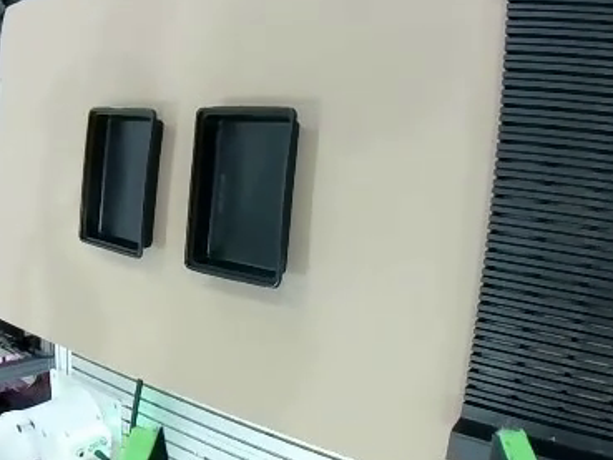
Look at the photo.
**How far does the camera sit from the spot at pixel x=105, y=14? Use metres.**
Around 0.813 m.

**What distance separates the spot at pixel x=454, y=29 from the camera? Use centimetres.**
Around 53.2 cm.

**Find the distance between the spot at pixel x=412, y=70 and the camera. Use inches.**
Around 22.0 in.

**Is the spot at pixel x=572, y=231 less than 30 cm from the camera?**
No.

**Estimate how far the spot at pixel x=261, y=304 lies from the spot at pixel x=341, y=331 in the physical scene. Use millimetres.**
Around 107 mm.

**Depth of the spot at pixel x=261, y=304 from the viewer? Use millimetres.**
Around 673 mm.

